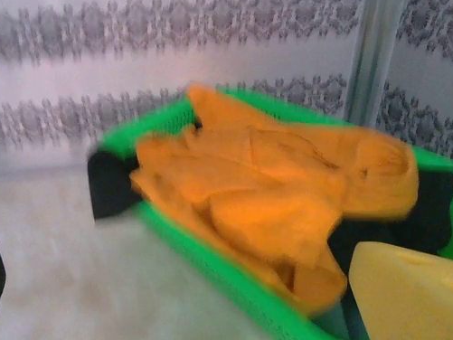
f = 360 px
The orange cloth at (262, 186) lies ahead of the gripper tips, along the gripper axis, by 199 millimeters.
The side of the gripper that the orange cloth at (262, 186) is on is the right.
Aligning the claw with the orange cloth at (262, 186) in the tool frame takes 80 millimeters right and 118 millimeters down.
